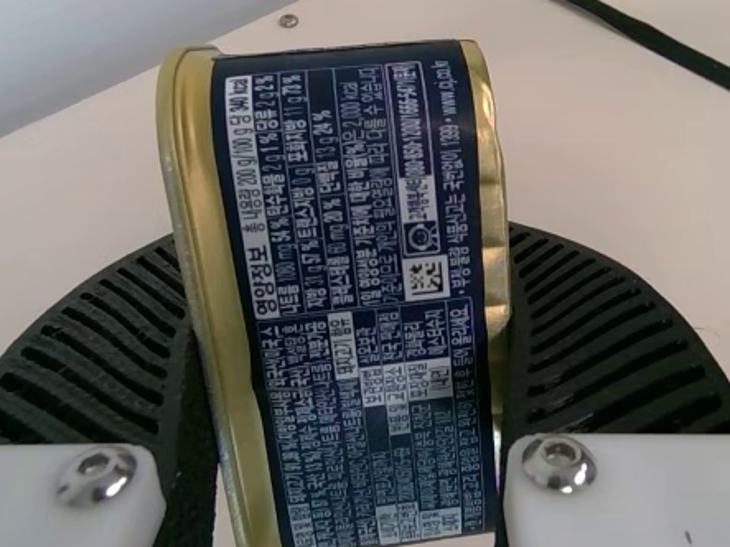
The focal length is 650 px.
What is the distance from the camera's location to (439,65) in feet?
0.293

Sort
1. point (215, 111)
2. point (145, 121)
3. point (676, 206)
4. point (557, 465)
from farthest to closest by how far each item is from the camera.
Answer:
point (145, 121) → point (676, 206) → point (215, 111) → point (557, 465)

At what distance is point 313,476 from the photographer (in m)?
0.105

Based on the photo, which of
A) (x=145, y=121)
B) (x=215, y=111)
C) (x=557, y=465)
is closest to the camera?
(x=557, y=465)

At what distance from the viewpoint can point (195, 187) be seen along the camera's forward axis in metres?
0.091

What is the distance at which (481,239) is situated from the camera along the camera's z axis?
95mm

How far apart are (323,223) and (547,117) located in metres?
0.330

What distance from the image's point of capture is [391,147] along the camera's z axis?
0.091 m

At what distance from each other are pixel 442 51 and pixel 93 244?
11.58 inches

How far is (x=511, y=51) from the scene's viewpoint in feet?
1.392

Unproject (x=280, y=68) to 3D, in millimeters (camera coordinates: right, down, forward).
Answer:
(-12, -29, 90)

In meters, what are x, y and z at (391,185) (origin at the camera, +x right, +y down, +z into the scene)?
(0.004, -0.013, 0.092)

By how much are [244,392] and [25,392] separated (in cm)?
2.9

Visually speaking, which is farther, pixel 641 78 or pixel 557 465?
pixel 641 78

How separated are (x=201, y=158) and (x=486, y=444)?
0.062m

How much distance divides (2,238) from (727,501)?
364mm

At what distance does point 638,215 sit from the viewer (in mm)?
341

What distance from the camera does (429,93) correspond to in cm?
8.9

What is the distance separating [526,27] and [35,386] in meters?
0.432

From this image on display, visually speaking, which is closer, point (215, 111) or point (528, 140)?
point (215, 111)

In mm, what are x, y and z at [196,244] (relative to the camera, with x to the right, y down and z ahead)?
(-24, -4, 93)

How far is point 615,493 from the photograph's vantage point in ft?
0.211

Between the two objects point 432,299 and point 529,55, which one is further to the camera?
point 529,55
